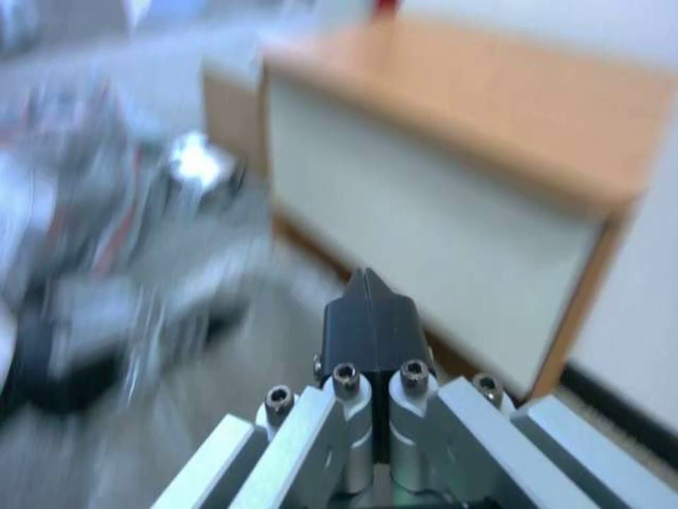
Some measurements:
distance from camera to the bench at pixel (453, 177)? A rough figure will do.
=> 30cm
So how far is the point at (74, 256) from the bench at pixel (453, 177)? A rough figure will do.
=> 83cm
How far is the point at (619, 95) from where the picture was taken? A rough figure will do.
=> 35cm
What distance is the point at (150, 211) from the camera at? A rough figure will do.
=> 92cm
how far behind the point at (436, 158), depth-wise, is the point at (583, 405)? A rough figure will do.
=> 34cm
